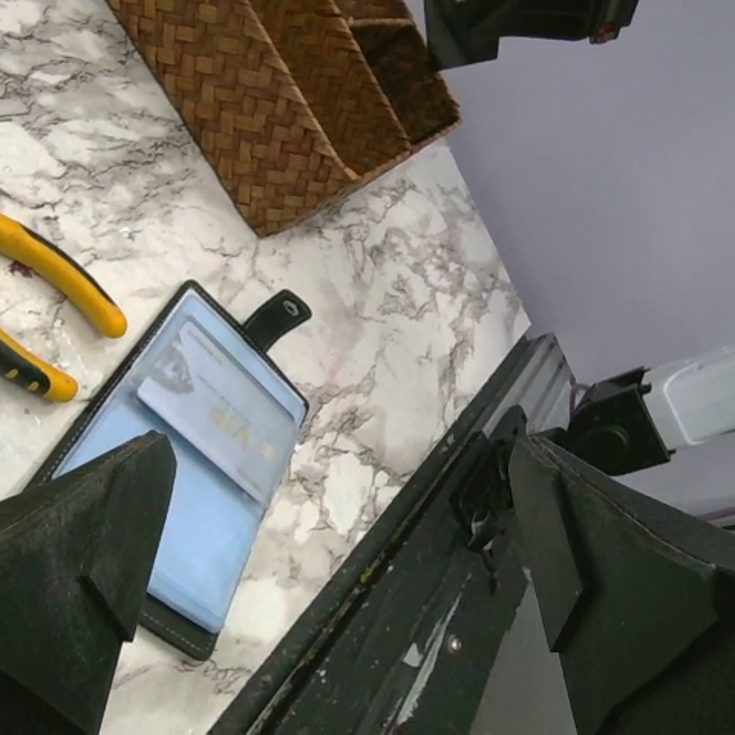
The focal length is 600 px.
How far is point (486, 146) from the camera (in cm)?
73.8
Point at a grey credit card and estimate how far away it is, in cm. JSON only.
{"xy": [201, 391], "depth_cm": 29.5}
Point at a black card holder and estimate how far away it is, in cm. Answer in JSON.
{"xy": [282, 313], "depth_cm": 33.3}
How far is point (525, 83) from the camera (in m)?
0.695
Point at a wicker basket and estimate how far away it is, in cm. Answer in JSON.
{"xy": [262, 77], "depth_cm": 32.6}
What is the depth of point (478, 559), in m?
0.466
